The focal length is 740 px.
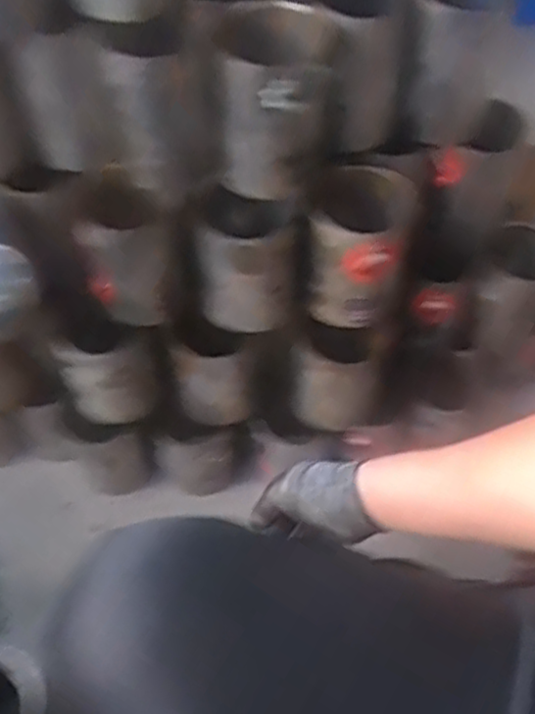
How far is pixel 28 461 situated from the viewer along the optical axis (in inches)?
37.03

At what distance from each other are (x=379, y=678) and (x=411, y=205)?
19.67 inches

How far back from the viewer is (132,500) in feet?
3.085

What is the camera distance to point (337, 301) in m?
0.760

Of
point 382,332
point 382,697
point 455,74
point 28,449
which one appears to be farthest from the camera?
point 28,449

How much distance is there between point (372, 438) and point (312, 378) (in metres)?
0.142

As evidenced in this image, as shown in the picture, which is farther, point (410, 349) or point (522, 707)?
point (410, 349)

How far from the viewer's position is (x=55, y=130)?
2.324 feet

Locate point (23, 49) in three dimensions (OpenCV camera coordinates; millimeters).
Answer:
(-203, -254, 658)

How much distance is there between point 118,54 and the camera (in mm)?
621

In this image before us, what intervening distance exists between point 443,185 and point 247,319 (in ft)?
0.796

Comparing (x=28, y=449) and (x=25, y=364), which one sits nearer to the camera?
(x=25, y=364)

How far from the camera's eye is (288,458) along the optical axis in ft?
2.845

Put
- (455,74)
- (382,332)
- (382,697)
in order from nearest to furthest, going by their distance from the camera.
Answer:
(382,697) → (455,74) → (382,332)

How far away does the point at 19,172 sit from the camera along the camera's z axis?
0.726 m

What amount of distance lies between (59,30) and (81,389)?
0.364 meters

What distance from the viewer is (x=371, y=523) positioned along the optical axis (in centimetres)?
61.9

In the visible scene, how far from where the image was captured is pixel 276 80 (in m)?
0.607

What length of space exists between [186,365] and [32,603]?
328 millimetres

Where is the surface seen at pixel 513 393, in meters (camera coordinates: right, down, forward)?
(0.322, 0.049, 0.955)

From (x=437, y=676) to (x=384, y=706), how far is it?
3.6 centimetres

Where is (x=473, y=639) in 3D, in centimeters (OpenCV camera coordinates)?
(12.2, 16.8, 42.1)

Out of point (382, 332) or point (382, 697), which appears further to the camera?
point (382, 332)
